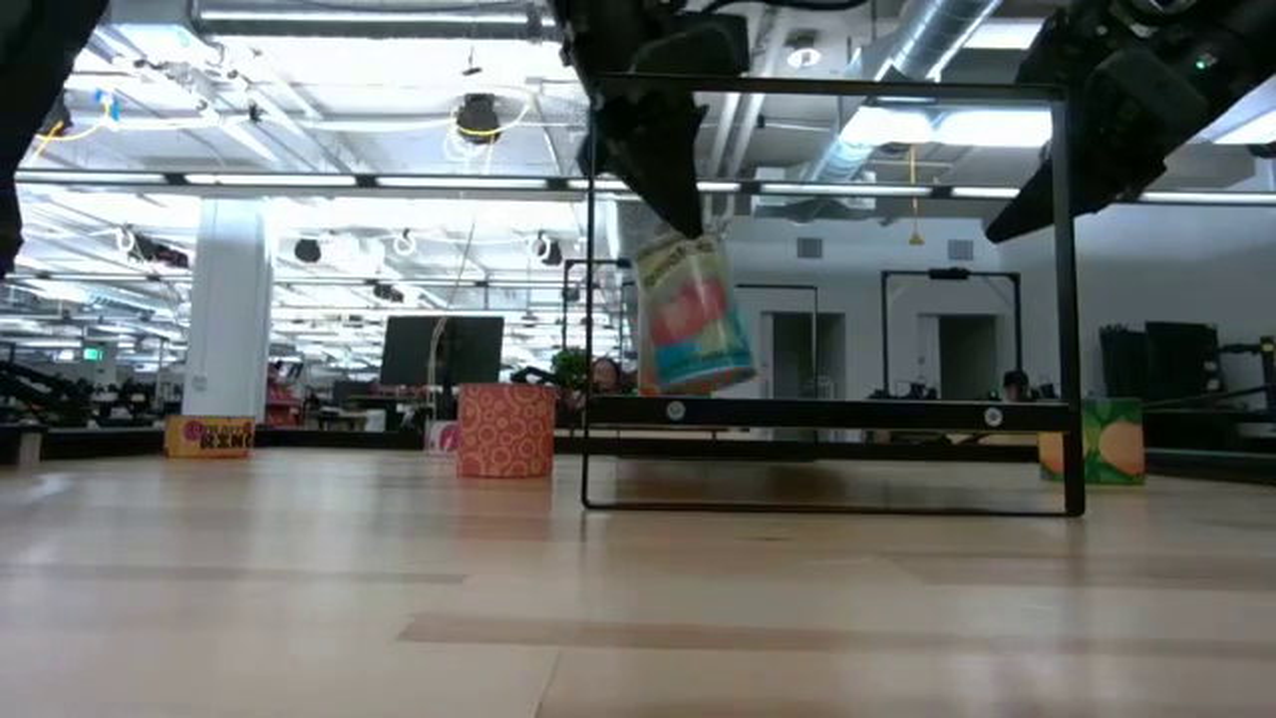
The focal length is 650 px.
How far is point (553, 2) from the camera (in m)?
0.399
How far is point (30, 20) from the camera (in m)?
0.374
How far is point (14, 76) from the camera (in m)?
0.378
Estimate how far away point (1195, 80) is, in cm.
32.0
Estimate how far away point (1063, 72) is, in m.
0.418
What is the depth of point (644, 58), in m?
0.324
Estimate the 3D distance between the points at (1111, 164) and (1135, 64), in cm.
6.9
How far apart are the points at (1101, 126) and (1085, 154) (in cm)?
2.3
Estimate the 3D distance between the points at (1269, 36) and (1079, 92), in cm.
9.1
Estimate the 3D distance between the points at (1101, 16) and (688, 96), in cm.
24.4
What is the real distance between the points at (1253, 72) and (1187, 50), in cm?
3.7
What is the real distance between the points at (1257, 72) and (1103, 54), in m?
0.116
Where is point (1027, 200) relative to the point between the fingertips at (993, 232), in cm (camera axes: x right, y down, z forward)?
1.1, -1.7, -2.0
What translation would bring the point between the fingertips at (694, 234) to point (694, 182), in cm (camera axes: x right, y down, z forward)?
-0.1, -3.0, -1.4
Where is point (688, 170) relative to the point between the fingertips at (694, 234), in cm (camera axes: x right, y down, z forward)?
-0.5, -3.7, -1.8
